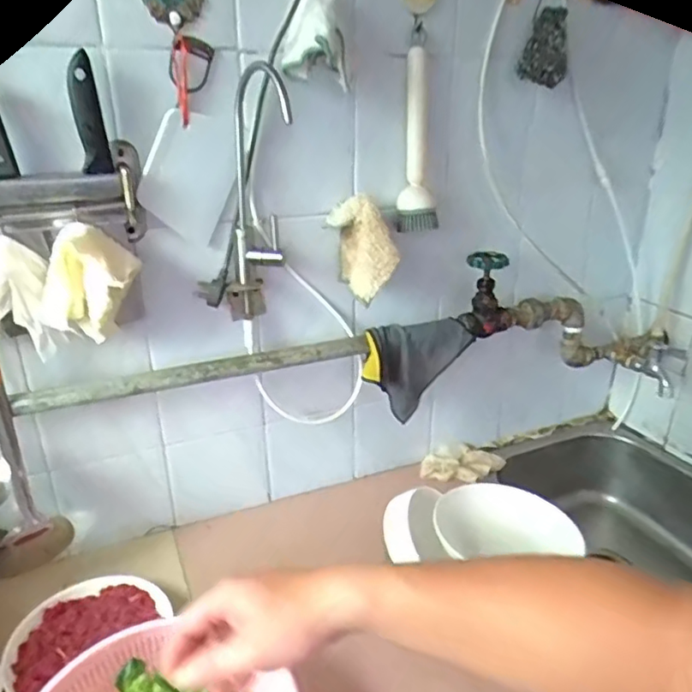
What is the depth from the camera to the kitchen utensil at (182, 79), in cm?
66.1
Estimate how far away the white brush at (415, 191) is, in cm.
77.6
